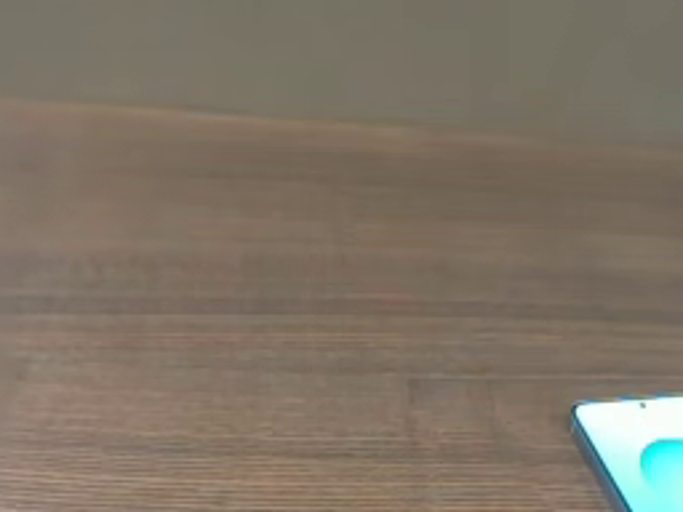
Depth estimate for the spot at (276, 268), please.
approx. 45.3 centimeters
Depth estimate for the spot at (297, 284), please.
approx. 44.2 centimeters
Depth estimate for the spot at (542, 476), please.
approx. 34.5 centimeters
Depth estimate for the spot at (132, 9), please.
approx. 57.3 centimeters
